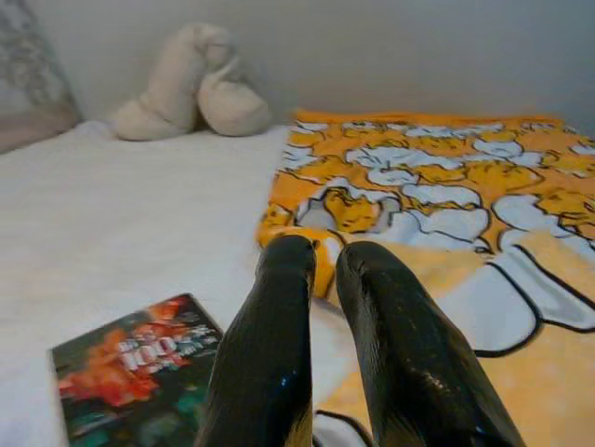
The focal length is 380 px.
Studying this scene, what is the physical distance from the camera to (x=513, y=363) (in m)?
0.259

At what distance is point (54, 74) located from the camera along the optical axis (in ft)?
4.120

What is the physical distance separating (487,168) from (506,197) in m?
0.160

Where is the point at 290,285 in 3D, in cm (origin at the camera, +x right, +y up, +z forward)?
(-0.1, -1.2, 7.3)

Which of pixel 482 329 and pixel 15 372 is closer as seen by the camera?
pixel 482 329

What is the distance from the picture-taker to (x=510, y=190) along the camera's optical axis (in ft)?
2.134

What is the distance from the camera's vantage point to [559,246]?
360 mm

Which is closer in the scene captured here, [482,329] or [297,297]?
[297,297]

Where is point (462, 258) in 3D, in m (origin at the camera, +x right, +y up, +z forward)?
(0.166, -0.037, 0.377)

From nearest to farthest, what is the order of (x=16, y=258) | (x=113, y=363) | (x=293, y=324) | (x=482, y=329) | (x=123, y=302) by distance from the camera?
(x=293, y=324)
(x=482, y=329)
(x=113, y=363)
(x=123, y=302)
(x=16, y=258)

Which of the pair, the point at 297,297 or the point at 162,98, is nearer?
the point at 297,297

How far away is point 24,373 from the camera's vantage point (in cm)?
34.2

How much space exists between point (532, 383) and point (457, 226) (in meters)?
0.318

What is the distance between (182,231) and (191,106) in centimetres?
65.2

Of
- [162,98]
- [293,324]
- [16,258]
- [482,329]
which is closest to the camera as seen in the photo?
[293,324]

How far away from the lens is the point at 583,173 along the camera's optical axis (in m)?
0.705

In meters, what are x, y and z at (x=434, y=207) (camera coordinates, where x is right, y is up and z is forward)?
(0.219, 0.023, 0.598)

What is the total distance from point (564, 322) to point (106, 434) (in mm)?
344

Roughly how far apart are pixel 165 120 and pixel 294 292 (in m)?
1.136

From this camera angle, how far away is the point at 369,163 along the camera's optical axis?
0.804 m

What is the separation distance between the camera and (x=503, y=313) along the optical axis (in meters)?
0.293

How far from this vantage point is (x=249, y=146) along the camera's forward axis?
0.985 meters

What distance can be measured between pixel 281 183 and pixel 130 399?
1.553ft
